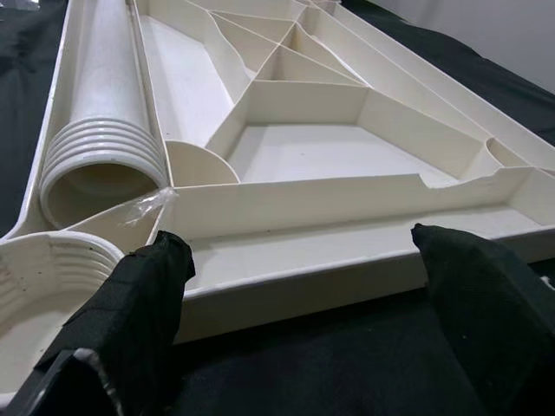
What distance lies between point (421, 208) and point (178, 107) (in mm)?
184

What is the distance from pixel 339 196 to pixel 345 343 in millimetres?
72

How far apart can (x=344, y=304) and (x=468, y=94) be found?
244 millimetres

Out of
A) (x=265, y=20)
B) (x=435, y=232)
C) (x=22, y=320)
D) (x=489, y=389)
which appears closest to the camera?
(x=489, y=389)

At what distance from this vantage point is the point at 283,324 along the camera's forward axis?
14.8 centimetres

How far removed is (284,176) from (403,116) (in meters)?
0.120

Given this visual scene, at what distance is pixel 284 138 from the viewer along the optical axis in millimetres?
259

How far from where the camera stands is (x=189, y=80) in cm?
29.7

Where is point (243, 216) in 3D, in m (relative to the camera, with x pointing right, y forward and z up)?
(-0.020, 0.169, -0.004)

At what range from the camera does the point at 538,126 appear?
40.3 centimetres

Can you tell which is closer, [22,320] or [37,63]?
[22,320]

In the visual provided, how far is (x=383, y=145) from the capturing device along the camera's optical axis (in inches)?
11.37

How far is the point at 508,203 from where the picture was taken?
0.252m

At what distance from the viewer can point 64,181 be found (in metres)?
0.141

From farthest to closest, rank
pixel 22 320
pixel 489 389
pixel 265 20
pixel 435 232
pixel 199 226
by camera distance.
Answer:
pixel 265 20
pixel 199 226
pixel 22 320
pixel 435 232
pixel 489 389

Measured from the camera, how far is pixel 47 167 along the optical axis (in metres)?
0.130

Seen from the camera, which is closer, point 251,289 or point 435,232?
point 435,232

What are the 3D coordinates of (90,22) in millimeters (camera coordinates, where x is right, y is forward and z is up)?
(-148, 269, 142)

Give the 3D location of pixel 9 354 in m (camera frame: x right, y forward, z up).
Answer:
(-0.090, 0.115, -0.047)

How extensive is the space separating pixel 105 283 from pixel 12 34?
32.6cm

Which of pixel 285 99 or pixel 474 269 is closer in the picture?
pixel 474 269

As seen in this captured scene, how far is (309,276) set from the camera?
0.433 ft

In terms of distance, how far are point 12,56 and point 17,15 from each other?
0.089 metres
